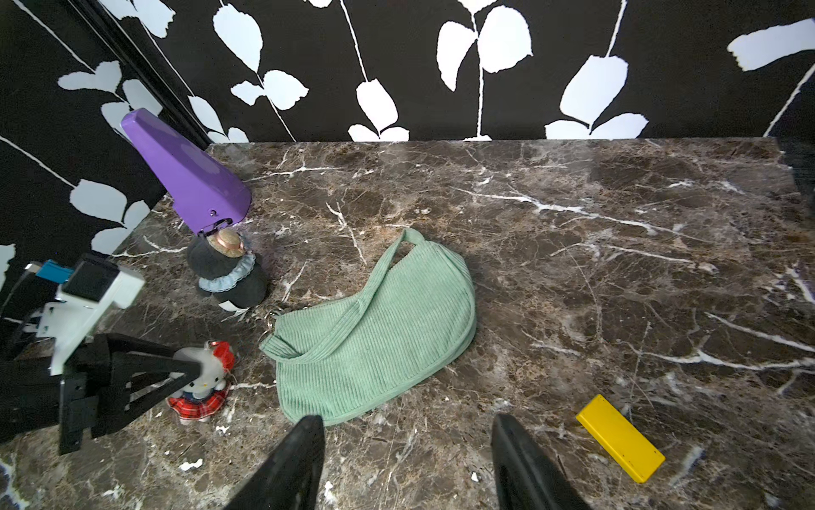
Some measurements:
Robot hand: nearer to the yellow block located at 620,443 or to the kitty charm located at 206,376? Use a full sentence.
=> Of the yellow block located at 620,443 and the kitty charm located at 206,376, the one with less distance to the fingertips is the yellow block.
